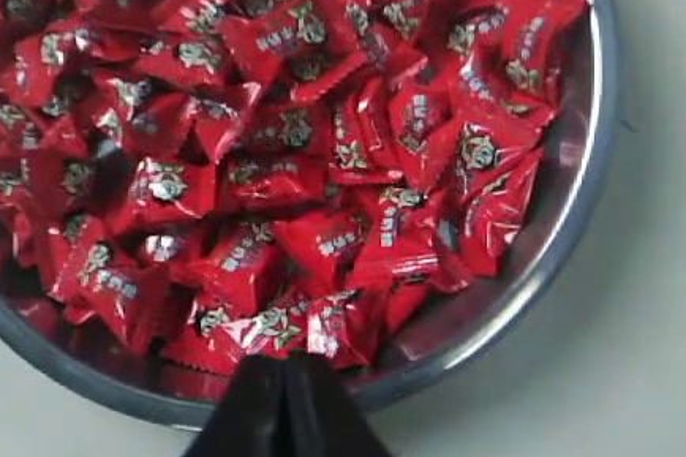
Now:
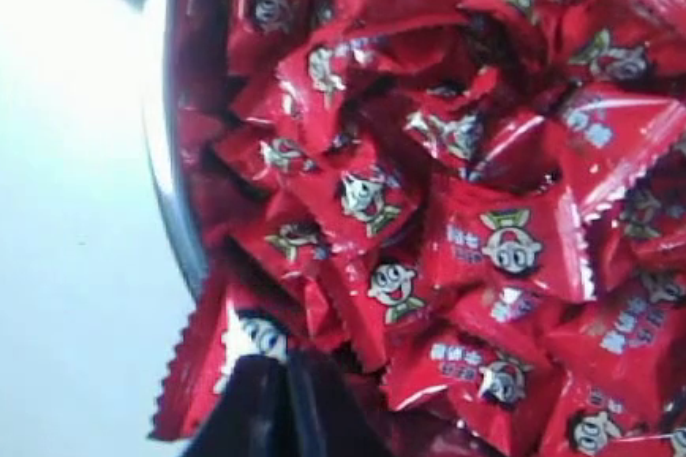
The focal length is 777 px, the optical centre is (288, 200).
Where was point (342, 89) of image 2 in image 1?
[61, 63]
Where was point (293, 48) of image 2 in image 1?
[30, 34]
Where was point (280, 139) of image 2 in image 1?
[9, 105]
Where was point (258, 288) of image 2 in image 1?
out of view
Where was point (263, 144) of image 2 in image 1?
out of view
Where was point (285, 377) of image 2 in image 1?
on the gripper
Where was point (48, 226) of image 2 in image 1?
out of view
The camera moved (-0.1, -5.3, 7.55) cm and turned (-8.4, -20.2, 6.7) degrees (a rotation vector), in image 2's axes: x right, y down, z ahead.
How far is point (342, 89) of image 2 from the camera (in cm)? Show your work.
Match in image 1: (61, 63)
Lens distortion: small
Without the rotation = (61, 63) rotated by (8.4, 20.2, -6.7) degrees = (317, -39)
Shift in y = -39 - 89 = -128 px
Pixels from centre = -39 - 200 = -239 px
Depth = (focal length × move down - pixels from centre × move ahead) / shift = (777 × (-5.3) - (-239) × 7.55) / (-128) = (-4118.1 - (-1804.45)) / (-128) = -2313.65 / (-128) = 18.1 cm
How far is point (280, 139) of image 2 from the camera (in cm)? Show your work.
Match in image 1: (9, 105)
Lens distortion: small
Without the rotation = (9, 105) rotated by (8.4, 20.2, -6.7) degrees = (275, 12)
Shift in y = 12 - 139 = -127 px
Pixels from centre = 12 - 200 = -188 px
Depth = (focal length × move down - pixels from centre × move ahead) / shift = (777 × (-5.3) - (-188) × 7.55) / (-127) = (-4118.1 - (-1419.4)) / (-127) = -2698.7 / (-127) = 21.2 cm
